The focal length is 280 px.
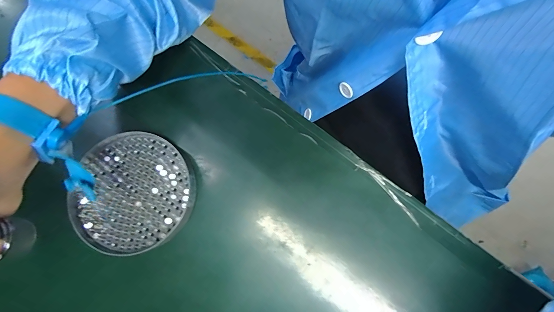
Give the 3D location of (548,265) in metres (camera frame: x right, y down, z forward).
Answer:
(0.950, 0.381, 0.949)

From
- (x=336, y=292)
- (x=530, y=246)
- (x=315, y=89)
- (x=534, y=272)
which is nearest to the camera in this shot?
(x=336, y=292)

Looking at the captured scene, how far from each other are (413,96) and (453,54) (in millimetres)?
52

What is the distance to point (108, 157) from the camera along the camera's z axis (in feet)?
0.937

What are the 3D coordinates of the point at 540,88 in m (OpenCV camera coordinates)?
(0.168, -0.043, 0.172)

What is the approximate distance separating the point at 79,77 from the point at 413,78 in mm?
271

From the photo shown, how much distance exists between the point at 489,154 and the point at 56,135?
0.373 m

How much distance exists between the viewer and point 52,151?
20.4cm

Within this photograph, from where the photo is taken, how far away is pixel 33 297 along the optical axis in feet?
0.963

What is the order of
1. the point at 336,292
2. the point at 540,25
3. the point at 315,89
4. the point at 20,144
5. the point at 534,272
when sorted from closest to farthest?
the point at 540,25 → the point at 20,144 → the point at 336,292 → the point at 315,89 → the point at 534,272

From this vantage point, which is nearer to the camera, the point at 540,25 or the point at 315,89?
the point at 540,25

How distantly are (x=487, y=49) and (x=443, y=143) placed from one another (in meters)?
0.155

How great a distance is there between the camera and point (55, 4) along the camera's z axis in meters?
0.216

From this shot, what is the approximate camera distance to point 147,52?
0.265 meters

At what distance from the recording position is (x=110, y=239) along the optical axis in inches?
10.58

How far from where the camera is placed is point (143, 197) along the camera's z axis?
275 millimetres

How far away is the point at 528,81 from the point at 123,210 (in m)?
0.342

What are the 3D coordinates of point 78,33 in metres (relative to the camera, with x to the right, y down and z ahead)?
(-0.143, -0.088, 0.205)

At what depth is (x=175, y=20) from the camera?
26.5 centimetres

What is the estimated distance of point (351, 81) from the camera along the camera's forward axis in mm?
306

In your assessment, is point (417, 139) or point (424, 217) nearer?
point (424, 217)

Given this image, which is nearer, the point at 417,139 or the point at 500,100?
the point at 500,100

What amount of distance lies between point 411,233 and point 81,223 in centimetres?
31.7
